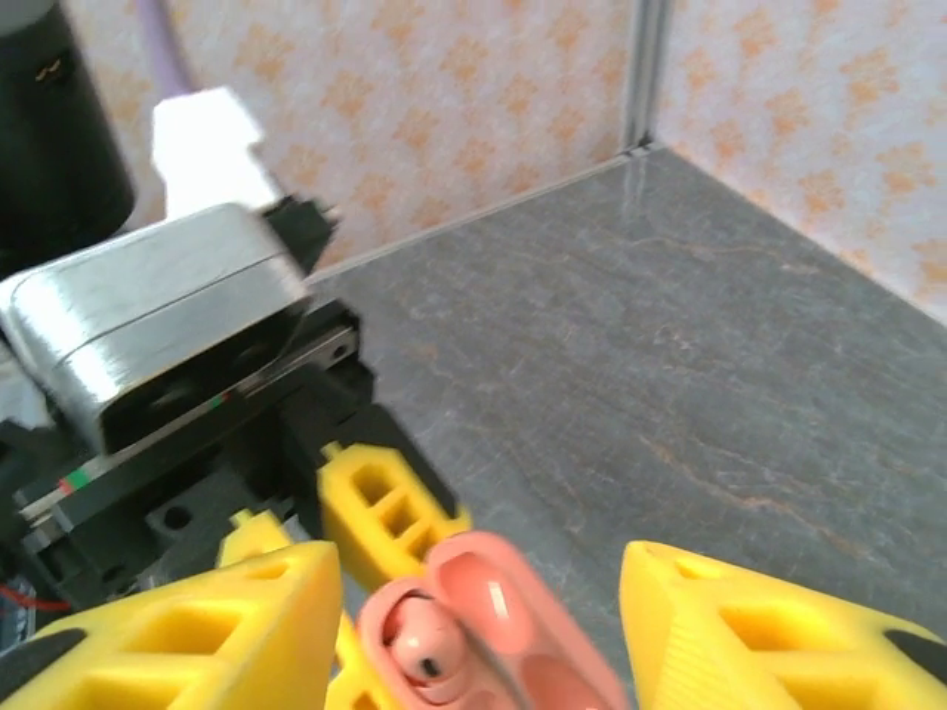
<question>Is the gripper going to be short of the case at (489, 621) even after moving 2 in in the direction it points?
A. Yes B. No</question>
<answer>B</answer>
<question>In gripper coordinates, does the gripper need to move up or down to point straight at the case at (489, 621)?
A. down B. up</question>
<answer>A</answer>
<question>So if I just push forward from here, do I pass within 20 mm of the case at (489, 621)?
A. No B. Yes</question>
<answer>A</answer>
